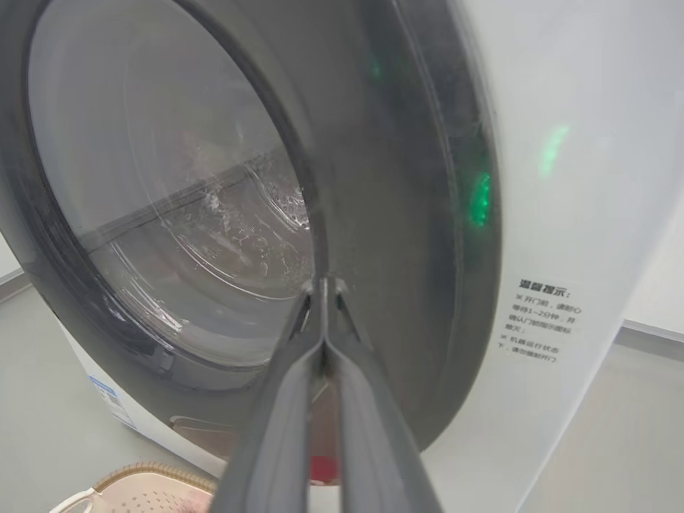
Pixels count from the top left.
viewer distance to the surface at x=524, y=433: 0.207 metres.
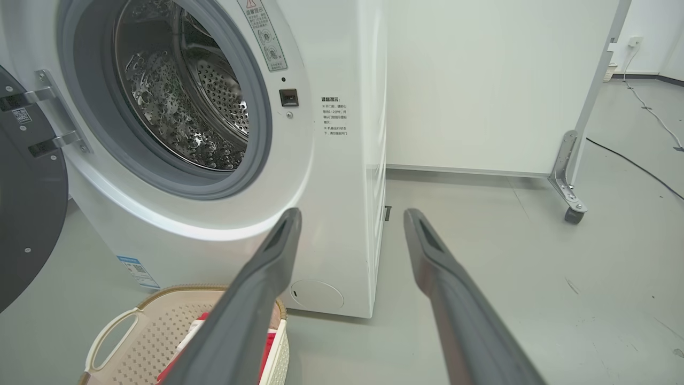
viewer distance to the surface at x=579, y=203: 0.730 metres.
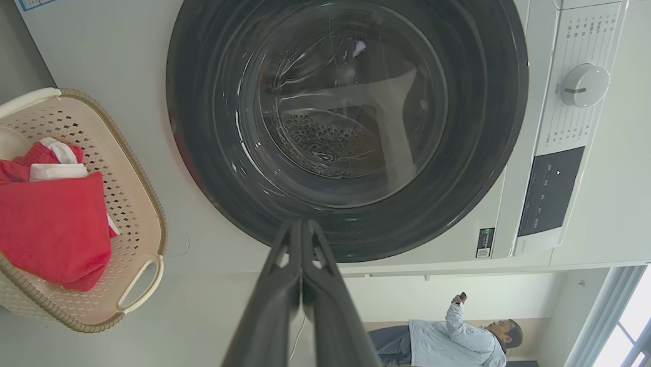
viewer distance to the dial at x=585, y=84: 0.318 metres.
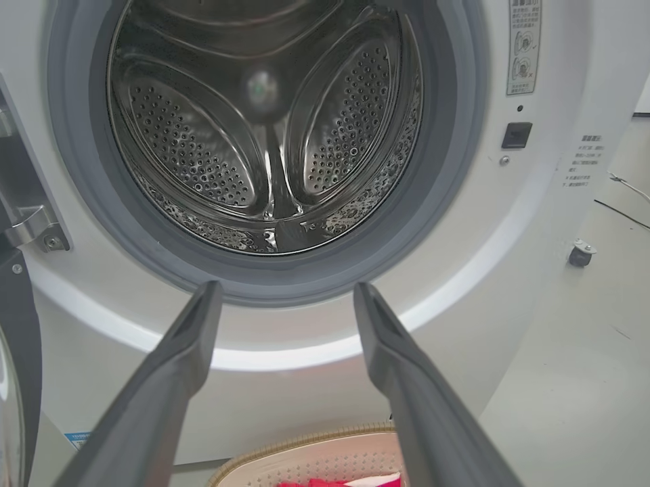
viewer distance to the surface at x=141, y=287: 0.293 metres.
